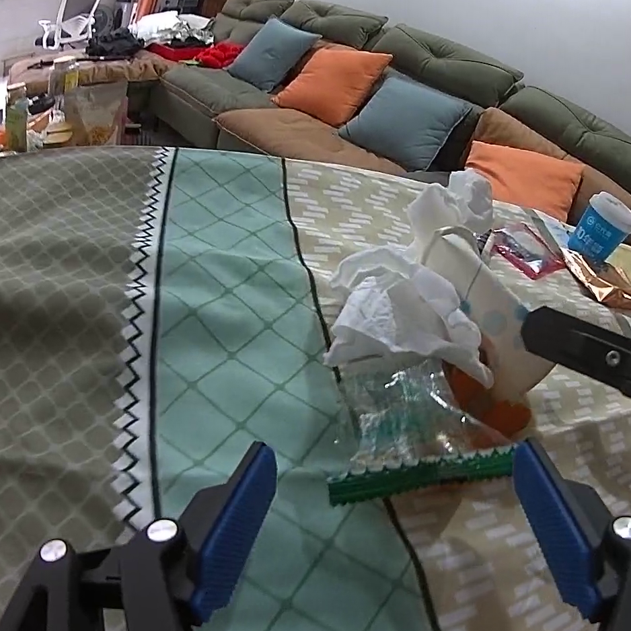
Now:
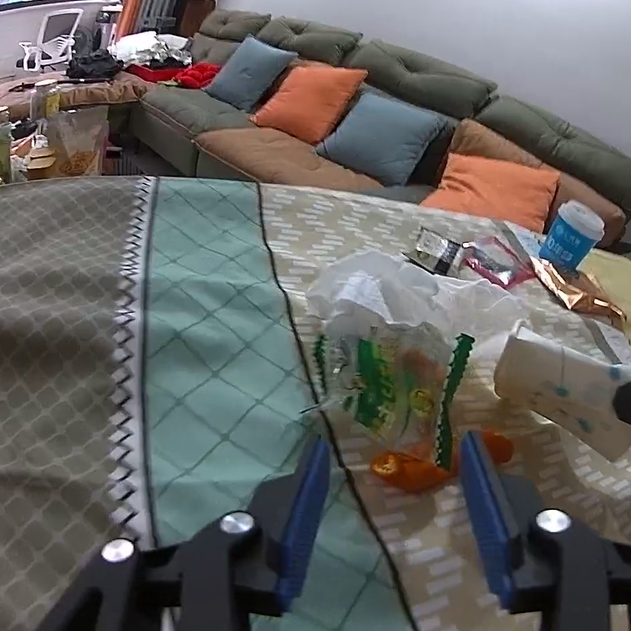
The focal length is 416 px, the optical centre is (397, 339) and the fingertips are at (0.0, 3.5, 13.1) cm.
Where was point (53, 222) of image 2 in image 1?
[64, 191]
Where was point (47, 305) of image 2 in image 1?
[52, 277]
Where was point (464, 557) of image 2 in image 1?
[495, 563]
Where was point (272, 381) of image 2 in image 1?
[294, 366]
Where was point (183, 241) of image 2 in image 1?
[201, 214]
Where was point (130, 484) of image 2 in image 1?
[135, 475]
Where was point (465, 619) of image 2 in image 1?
[494, 629]
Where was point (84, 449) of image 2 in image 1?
[85, 435]
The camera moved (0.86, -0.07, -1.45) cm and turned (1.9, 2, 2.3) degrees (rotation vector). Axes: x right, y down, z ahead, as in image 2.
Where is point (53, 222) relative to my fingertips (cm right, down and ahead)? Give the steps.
In image 1: (64, 191)
Lens distortion: too large to triangulate
Depth by eye ≈ 18.9 cm
Right of the camera ≈ -22.1 cm
Down from the camera ≈ -7.5 cm
Offset = (right, down, depth) − fingertips = (-22.1, -7.5, 18.9) − (0.0, 3.5, 13.1) = (-22.1, -11.0, 5.8) cm
Between the fingers? no
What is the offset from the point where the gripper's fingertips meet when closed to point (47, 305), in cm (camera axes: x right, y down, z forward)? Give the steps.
In image 1: (52, 277)
Lens distortion: too large to triangulate
Depth by eye ≈ 14.6 cm
Right of the camera ≈ -16.9 cm
Down from the camera ≈ -1.7 cm
Offset = (right, down, depth) − fingertips = (-16.9, -1.7, 14.6) − (0.0, 3.5, 13.1) = (-16.9, -5.2, 1.5) cm
Between the fingers? no
